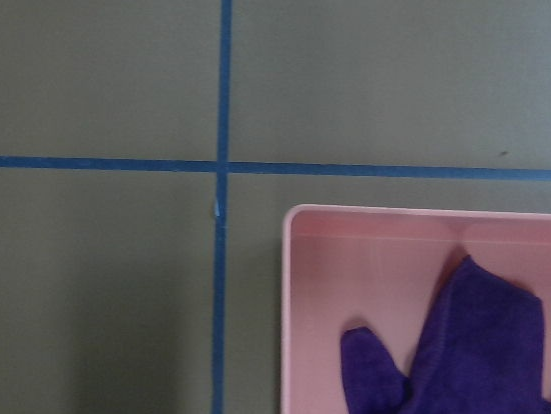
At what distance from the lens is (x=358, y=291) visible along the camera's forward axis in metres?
0.40

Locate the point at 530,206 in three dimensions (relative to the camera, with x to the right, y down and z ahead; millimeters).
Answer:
(231, 0, 423)

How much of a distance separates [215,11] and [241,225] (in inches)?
8.04

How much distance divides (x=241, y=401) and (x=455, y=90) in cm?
33.9

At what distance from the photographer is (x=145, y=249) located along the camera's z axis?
399mm

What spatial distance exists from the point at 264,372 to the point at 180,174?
0.609 ft

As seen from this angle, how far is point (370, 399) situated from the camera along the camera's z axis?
1.252ft

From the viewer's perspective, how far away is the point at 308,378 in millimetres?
388

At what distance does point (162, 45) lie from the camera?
42.7 cm

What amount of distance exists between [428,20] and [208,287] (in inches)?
12.79

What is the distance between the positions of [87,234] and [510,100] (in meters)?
0.41

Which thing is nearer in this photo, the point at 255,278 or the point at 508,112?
the point at 255,278

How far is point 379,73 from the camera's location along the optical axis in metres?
0.43

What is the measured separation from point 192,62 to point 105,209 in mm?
156

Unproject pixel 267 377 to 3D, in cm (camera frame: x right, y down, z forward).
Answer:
(-0.7, 14.3, 38.9)

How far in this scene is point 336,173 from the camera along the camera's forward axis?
41.8 cm

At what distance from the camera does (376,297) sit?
402 mm

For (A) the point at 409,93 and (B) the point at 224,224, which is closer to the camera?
(B) the point at 224,224

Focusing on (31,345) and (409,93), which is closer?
(31,345)

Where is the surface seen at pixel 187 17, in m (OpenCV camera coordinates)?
(-0.083, -0.178, 0.432)

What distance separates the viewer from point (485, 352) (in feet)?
1.28
